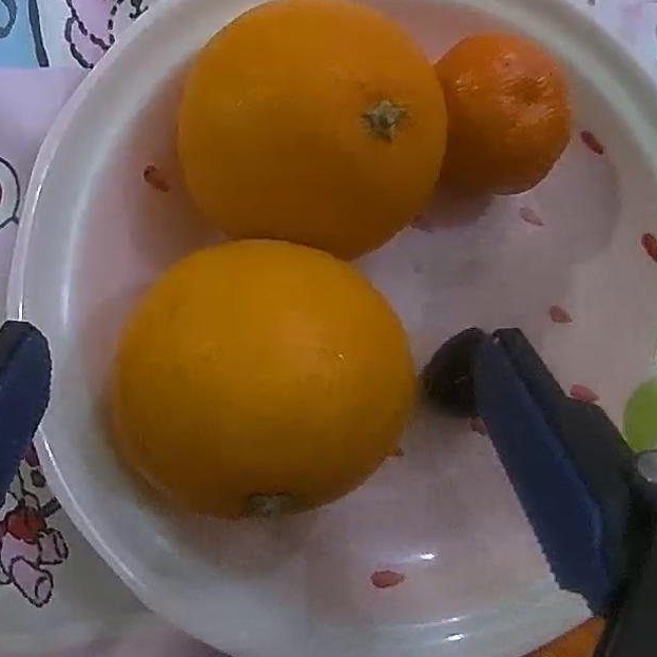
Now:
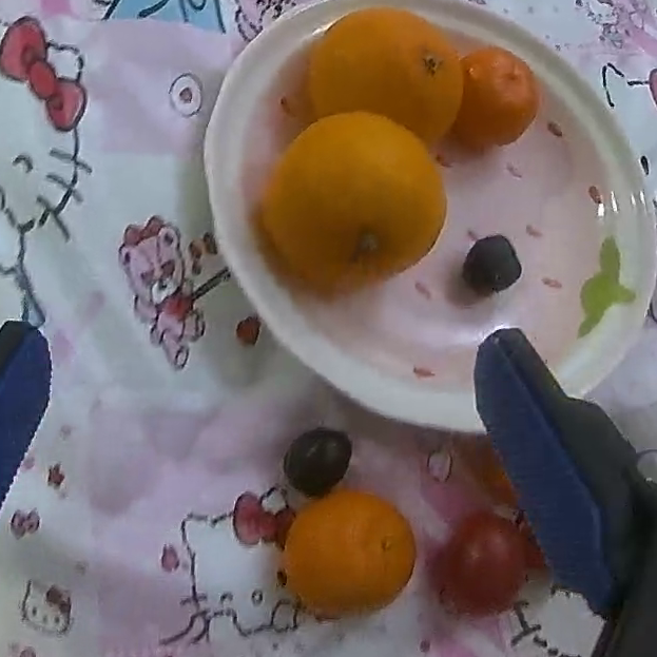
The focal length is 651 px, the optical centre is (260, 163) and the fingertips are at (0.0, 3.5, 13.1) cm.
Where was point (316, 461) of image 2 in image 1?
out of view
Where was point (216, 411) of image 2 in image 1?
[104, 640]
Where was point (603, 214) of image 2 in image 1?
out of view
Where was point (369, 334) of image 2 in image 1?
[302, 548]
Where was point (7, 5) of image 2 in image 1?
out of view
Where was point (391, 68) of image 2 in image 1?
[312, 142]
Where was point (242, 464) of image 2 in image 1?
out of view
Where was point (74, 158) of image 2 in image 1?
out of view
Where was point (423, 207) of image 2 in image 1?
[373, 407]
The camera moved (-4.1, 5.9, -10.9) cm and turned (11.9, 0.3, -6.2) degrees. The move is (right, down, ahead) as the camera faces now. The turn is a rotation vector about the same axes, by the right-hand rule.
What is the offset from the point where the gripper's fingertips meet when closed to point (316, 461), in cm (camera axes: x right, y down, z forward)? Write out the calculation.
Same point in image 1: out of view, so can't triangulate
Estimated depth ≈ 19.6 cm
Right of the camera ≈ 1.8 cm
Down from the camera ≈ 9.7 cm
Offset = (right, down, depth) - fingertips = (1.8, 9.7, 19.6) - (0.0, 3.5, 13.1) = (1.8, 6.2, 6.5) cm
If I closed now, would that point be between the fingertips? no
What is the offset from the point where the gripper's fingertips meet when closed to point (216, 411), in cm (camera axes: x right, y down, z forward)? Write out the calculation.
Same point in image 1: (104, 640)
Lens distortion: too large to triangulate
Estimated depth ≈ 21.1 cm
Right of the camera ≈ -1.5 cm
Down from the camera ≈ 8.5 cm
Offset = (right, down, depth) - fingertips = (-1.5, 8.5, 21.1) - (0.0, 3.5, 13.1) = (-1.5, 5.0, 8.0) cm
If I closed now, would that point be between the fingertips? no
